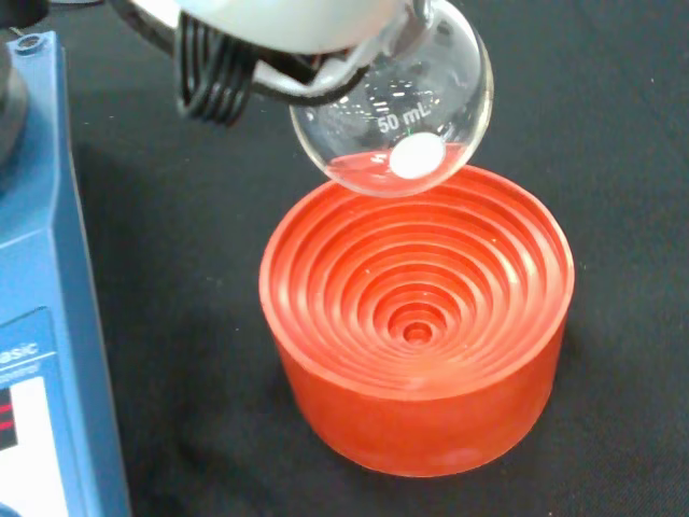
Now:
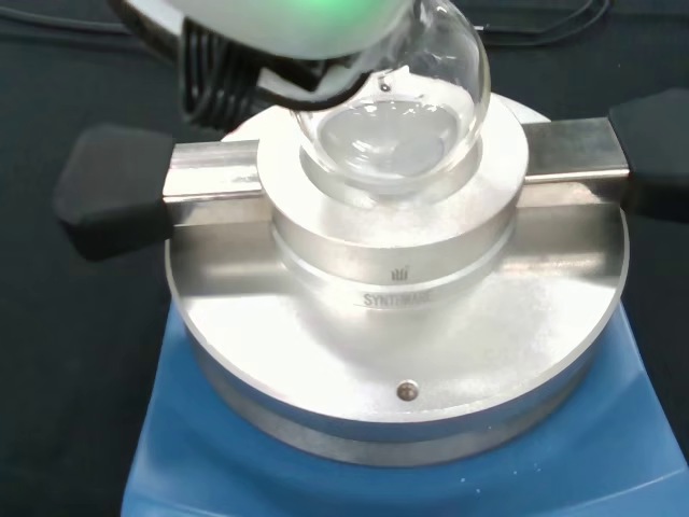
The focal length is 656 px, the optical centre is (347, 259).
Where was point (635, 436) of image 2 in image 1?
[25, 212]
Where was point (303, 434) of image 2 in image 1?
out of view
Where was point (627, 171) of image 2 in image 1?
out of view
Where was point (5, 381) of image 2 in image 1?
out of view
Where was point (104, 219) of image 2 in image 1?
out of view
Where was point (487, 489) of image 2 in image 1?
out of view
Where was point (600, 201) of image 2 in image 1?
out of view
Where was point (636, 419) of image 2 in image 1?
[33, 201]
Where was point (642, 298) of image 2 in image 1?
[176, 155]
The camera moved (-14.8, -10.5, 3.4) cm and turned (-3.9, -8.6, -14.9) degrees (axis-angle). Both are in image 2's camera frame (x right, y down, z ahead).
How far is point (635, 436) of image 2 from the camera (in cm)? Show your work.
In image 1: (25, 212)
Lens distortion: small
Without the rotation = (25, 212) rotated by (3.9, 8.6, 14.9) degrees = (163, 106)
Parallax in x = 163 - 635 = -472 px
Pixels from centre = 163 - 347 = -184 px
Depth = (focal length * move right - pixels from centre * move ahead) / parallax = (656 * (-14.8) - (-184) * 3.4) / (-472) = (-9708.8 - (-625.6)) / (-472) = -9083.2 / (-472) = 19.2 cm
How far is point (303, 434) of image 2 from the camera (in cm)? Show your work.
In image 1: out of view, so can't triangulate
Depth by eye: about 18.7 cm
